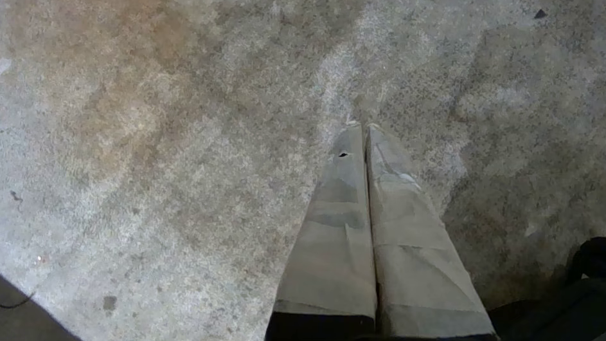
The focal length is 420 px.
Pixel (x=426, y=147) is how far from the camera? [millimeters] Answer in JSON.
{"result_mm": 525}
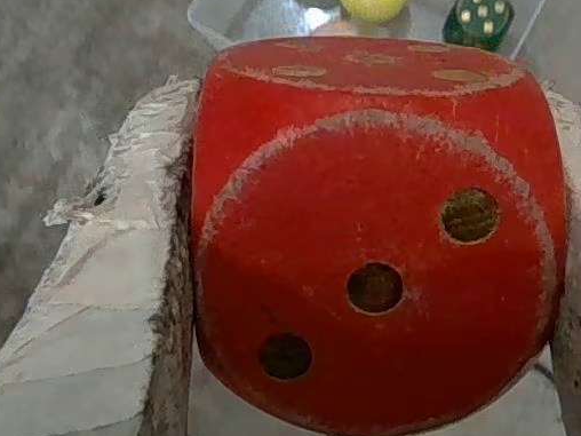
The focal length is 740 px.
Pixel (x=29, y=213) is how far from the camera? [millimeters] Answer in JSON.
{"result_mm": 692}
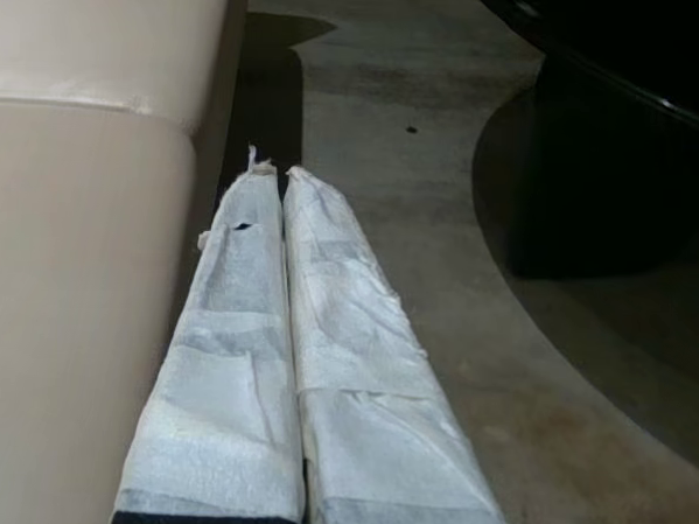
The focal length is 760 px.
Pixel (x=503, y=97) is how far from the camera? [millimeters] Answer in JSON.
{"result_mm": 1467}
